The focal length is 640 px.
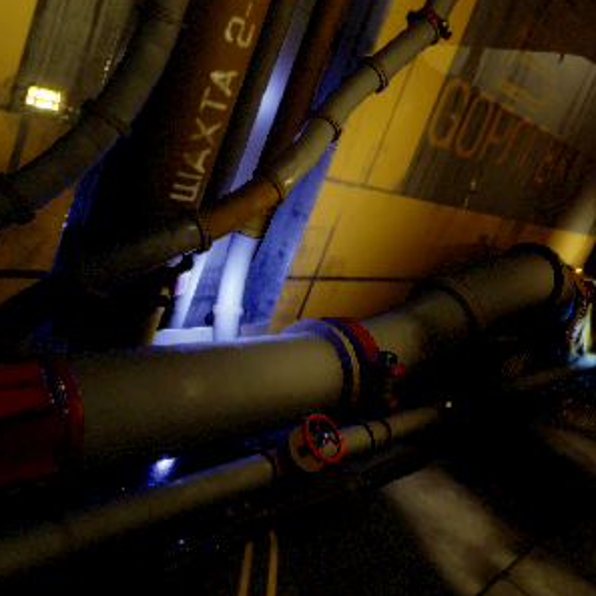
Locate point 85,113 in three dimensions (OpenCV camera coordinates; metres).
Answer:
(-1.30, -1.16, 3.97)

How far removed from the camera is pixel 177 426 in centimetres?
418

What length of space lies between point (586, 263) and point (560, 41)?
6494 millimetres

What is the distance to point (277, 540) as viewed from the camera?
4.32 meters

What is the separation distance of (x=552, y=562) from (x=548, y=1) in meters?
6.19

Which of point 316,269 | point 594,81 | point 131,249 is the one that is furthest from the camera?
point 594,81

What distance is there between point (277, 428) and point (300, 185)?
235 cm

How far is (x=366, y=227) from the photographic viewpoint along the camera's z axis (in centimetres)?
691

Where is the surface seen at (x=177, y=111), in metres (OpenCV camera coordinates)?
(-0.81, -1.29, 4.32)

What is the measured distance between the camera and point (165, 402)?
161 inches

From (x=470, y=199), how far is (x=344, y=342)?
12.5ft

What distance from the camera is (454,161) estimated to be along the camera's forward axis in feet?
24.8

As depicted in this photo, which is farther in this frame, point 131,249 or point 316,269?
point 316,269

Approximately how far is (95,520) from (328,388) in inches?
89.1

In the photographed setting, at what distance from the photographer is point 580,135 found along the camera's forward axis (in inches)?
393

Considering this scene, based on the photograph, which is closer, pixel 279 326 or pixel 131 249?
pixel 131 249

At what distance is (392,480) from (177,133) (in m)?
3.23

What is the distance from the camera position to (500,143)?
8169mm

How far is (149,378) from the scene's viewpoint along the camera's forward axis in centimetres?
408

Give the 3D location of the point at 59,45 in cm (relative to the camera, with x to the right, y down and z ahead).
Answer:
(-140, -151, 376)

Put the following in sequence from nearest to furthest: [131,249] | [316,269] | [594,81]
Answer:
[131,249] < [316,269] < [594,81]

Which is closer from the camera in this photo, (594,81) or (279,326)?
(279,326)

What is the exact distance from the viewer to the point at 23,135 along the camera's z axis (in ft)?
12.8
